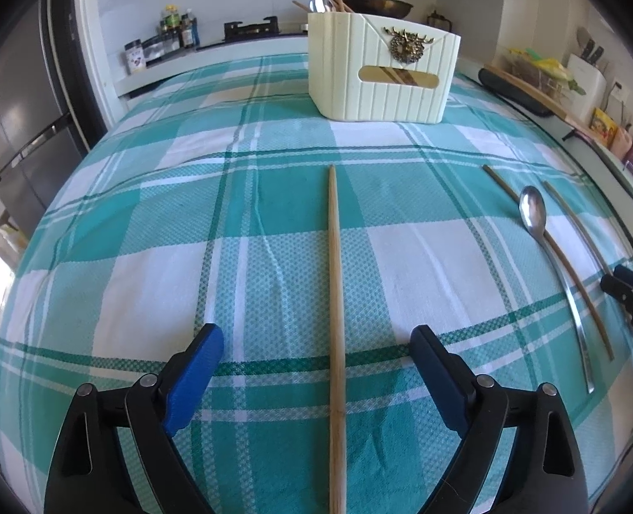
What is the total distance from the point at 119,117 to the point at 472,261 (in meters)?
0.878

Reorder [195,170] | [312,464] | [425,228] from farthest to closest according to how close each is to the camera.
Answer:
1. [195,170]
2. [425,228]
3. [312,464]

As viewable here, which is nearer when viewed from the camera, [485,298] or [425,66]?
[485,298]

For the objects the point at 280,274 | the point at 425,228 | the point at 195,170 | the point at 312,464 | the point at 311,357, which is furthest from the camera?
the point at 195,170

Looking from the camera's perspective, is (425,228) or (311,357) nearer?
(311,357)

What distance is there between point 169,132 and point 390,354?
332mm

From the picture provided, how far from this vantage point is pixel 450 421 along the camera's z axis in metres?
0.064

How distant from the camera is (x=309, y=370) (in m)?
0.106

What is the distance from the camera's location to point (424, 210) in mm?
168

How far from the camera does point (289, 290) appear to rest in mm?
131

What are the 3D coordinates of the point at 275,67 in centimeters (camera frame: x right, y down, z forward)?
(-8.7, -41.0, 43.2)

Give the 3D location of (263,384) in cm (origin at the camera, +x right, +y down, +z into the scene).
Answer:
(-2.4, 5.7, 10.2)

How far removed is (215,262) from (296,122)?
185mm

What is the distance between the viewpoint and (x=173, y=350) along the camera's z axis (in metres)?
0.108

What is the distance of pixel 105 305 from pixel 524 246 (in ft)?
0.992

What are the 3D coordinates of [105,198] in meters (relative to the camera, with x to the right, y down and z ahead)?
(-0.208, -0.058, 0.181)

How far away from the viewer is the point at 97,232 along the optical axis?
6.16 inches

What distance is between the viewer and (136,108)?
0.360 metres

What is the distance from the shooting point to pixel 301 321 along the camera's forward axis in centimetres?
12.1

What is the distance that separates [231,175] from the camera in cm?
18.8

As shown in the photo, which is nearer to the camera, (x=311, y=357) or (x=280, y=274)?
(x=311, y=357)

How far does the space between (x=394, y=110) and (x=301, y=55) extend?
0.442 metres

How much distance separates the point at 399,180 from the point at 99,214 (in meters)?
0.267
